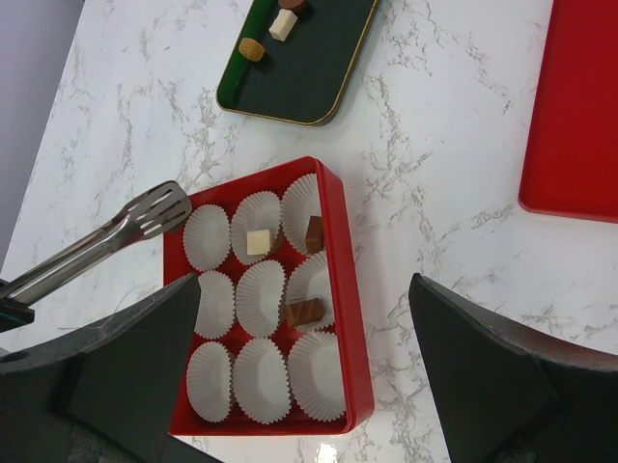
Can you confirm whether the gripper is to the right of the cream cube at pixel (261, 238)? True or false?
true
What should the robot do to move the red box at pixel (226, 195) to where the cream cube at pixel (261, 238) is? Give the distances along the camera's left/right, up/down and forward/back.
right: 4.0 cm / down: 4.9 cm / back: 0.8 cm
